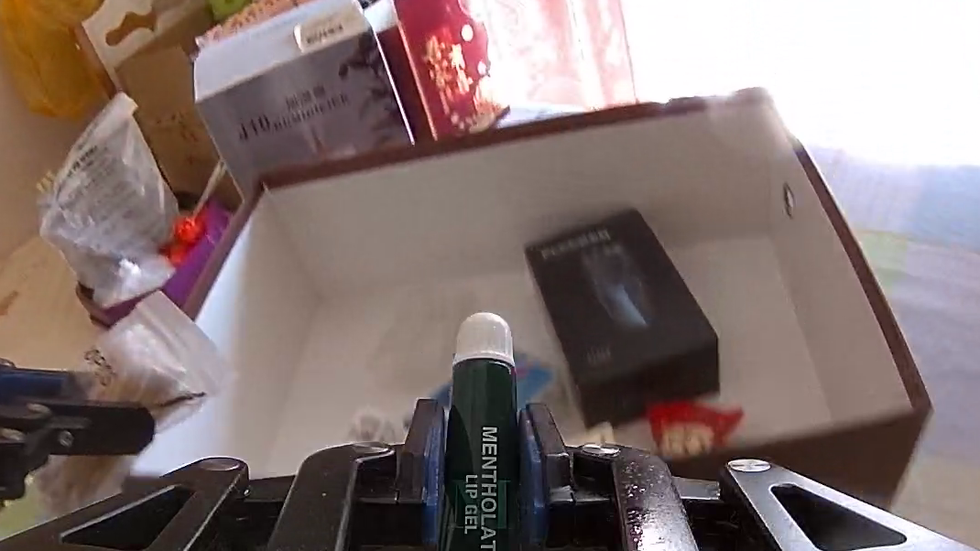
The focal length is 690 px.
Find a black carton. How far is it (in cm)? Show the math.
Pixel: (620, 318)
Opposite edges: (558, 341), (691, 294)
Apparent span = √((691 - 558)² + (341 - 294)²) = 141 px
Physical span ≈ 7.9 cm
Distance = focal length × physical span / apparent span = 690 × 7.9 / 141 = 38.7 cm
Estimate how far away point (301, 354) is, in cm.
47.3
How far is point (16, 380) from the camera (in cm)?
20.3
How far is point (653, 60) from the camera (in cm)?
154.3
